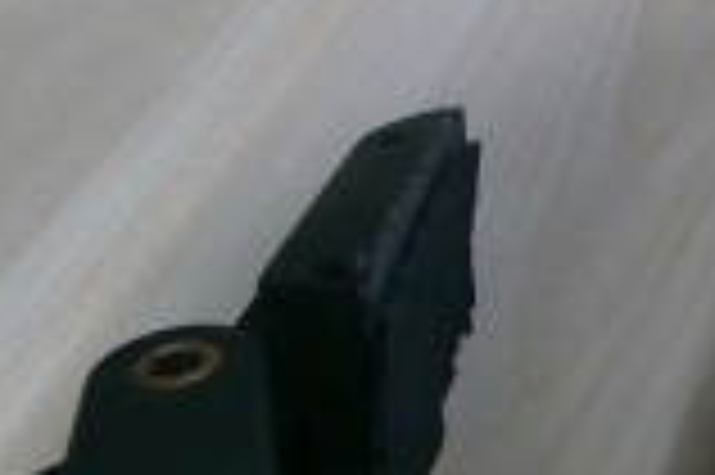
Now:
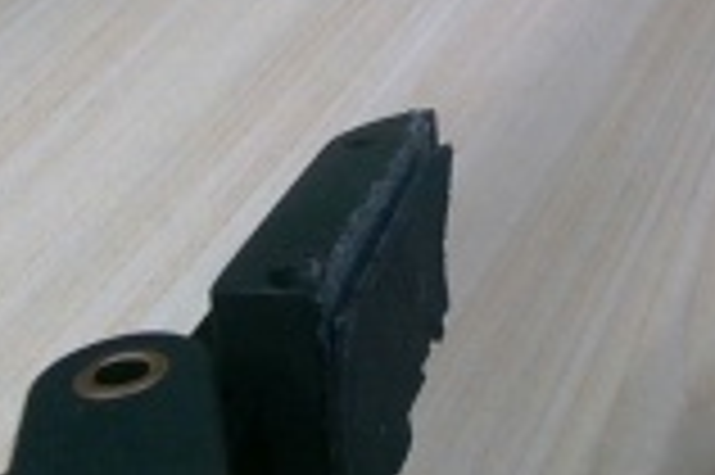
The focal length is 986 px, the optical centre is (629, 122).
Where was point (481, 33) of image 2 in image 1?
[320, 19]
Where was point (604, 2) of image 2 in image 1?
out of view
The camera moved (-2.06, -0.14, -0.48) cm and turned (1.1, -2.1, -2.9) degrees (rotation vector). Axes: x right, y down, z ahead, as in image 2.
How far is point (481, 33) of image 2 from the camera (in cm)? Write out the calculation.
In image 1: (320, 19)
Lens distortion: small
With the camera's turn undone = (320, 19) rotated by (-1.1, 2.1, 2.9) degrees = (365, 25)
Parallax in x = 365 - 481 = -116 px
Pixels from centre = 365 - 629 = -264 px
Depth = (focal length * move right - pixels from centre * move ahead) / parallax = (986 * (-2.06) - (-264) * (-0.48)) / (-116) = (-2031.16 - 126.72) / (-116) = -2157.88 / (-116) = 18.6 cm
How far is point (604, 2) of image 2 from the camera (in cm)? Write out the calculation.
In image 1: out of view, so can't triangulate
Depth ≈ 18.8 cm
